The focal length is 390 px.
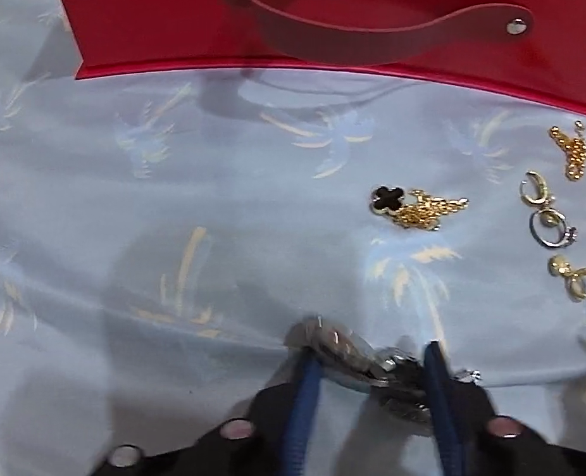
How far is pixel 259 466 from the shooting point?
70mm

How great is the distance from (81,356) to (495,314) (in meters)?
0.162

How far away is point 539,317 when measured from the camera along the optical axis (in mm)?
137

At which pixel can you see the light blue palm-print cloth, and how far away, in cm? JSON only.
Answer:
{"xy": [52, 223], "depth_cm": 14.7}

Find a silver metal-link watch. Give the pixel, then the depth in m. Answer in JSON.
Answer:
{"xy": [369, 371], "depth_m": 0.119}

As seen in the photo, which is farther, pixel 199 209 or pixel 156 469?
pixel 199 209

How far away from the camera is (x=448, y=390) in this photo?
89mm

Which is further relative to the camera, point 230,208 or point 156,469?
point 230,208

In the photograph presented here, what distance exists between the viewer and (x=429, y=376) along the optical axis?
103 mm

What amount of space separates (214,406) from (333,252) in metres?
0.071

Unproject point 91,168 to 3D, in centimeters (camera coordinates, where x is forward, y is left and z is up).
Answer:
(15.9, 9.3, 3.1)

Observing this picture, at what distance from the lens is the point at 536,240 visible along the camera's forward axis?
15.3 centimetres

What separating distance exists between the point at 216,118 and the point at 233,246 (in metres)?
0.064

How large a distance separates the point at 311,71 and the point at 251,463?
0.175m

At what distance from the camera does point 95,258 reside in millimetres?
142

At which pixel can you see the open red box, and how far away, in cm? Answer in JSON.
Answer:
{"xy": [355, 1], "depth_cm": 15.2}

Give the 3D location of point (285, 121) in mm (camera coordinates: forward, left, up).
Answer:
(172, 5, 52)

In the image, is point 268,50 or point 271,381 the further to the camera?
point 268,50

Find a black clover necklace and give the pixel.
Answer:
(414, 207)

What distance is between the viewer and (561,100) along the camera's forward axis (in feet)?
0.634

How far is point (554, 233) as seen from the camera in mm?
155
